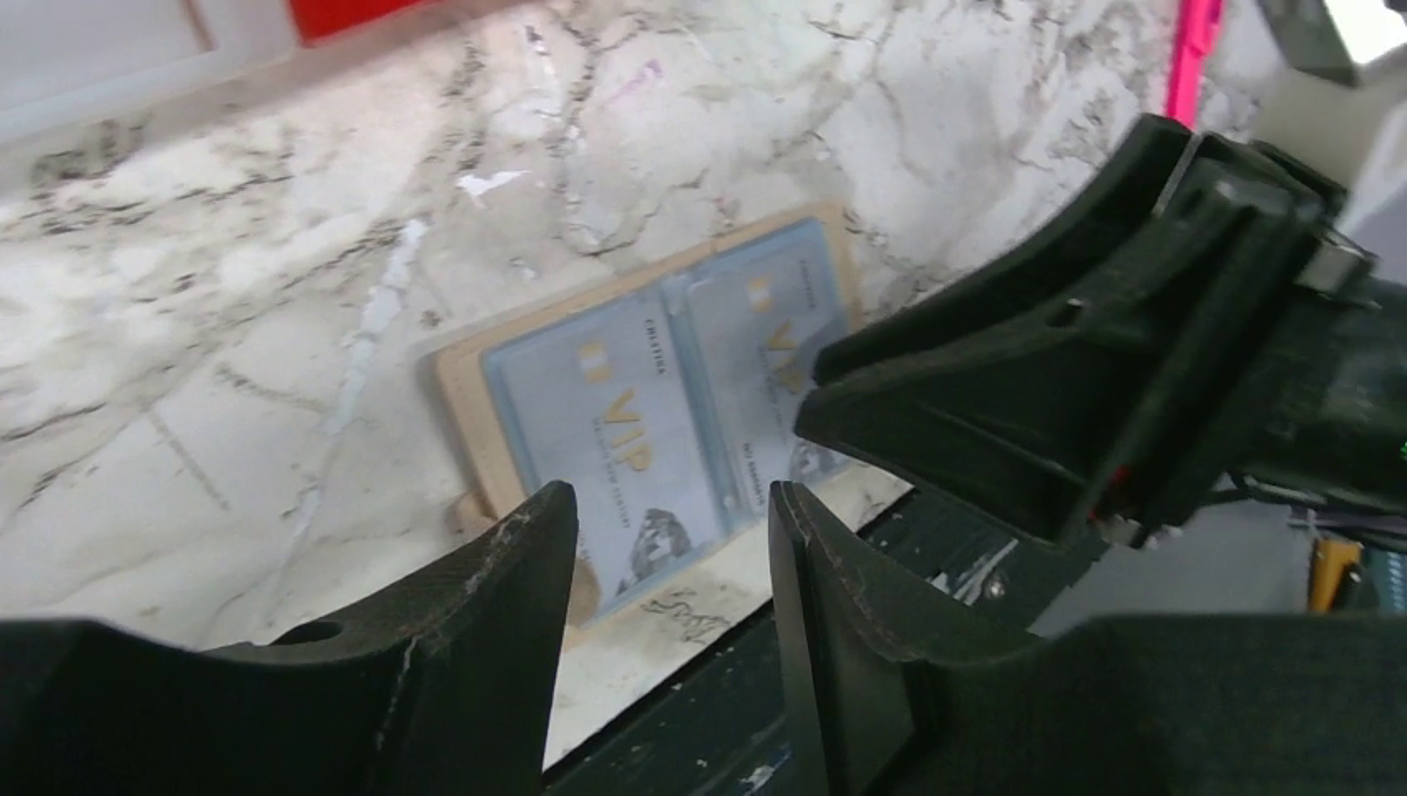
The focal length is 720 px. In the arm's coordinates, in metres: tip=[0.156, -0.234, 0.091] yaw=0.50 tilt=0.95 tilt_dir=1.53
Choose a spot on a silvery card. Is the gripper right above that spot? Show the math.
Silvery card: at (583, 377)
Where the gripper would land: (526, 447)
Error right in the picture ≈ 0.018 m
Error up in the picture ≈ 0.020 m
Picture right, in the arm's axes = (cos(yaw), sin(yaw)) = (cos(0.50), sin(0.50)) = (0.878, 0.479)
Picture up, in the arm's axes = (-sin(yaw), cos(yaw)) = (-0.479, 0.878)
Move = error right × picture right + error up × picture up = 0.018 × (0.878, 0.479) + 0.020 × (-0.479, 0.878) = (0.006, 0.026) m
Target = tip + move = (0.156, -0.234) + (0.006, 0.026) = (0.162, -0.208) m
Distance to move = √(0.006² + 0.026²) = 0.027 m
Lined up (within 0.02 m)? 0.027 ≥ 0.02, so no
